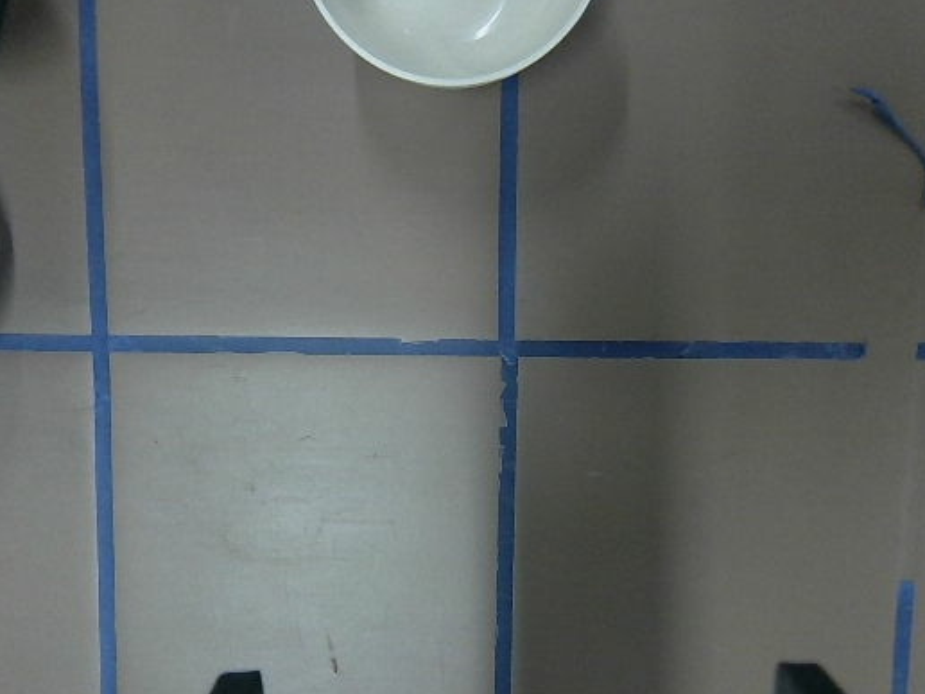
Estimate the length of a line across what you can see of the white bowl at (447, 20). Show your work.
True size ≈ 12.1 cm
Opposite edges: (327, 20), (576, 20)
Size in the image = 576 - 327 = 249 px
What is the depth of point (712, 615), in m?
0.501
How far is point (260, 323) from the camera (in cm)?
48.8
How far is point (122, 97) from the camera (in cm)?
47.6
